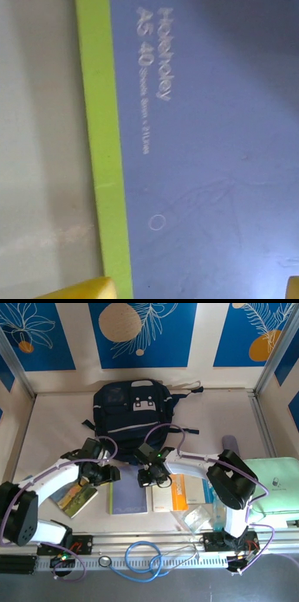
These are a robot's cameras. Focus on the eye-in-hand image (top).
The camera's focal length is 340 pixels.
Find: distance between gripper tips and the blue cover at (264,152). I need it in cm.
7.0 cm
